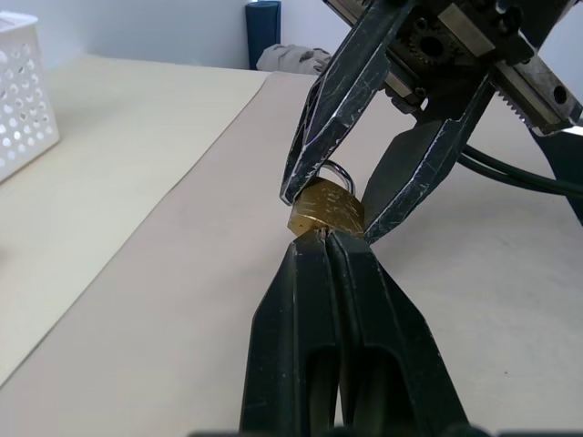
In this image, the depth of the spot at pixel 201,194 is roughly 0.361 m.
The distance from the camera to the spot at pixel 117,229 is 0.316 m.
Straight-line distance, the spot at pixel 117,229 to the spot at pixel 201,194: 0.086 m.
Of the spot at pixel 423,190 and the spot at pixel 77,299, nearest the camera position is the spot at pixel 423,190.
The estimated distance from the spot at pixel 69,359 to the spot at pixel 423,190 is 0.233 m.
